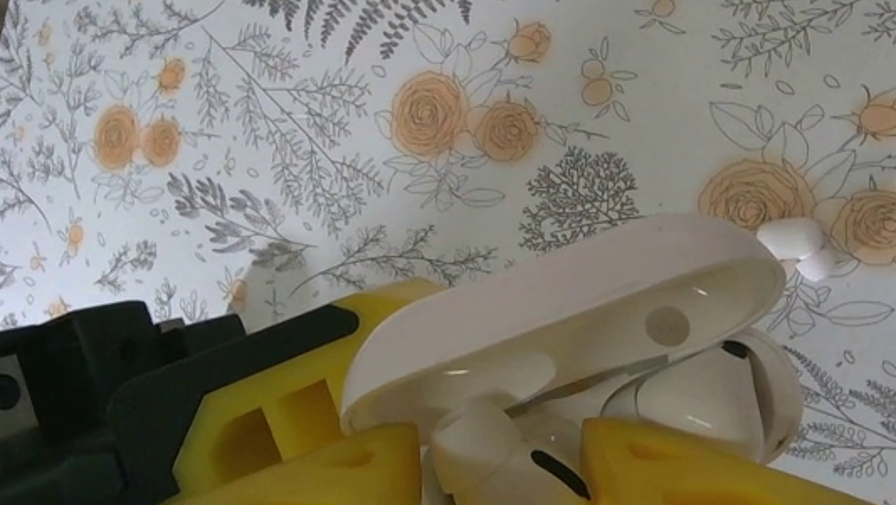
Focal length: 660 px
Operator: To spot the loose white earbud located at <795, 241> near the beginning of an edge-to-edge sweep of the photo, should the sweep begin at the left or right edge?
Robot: right
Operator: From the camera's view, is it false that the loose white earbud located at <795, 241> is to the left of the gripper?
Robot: yes
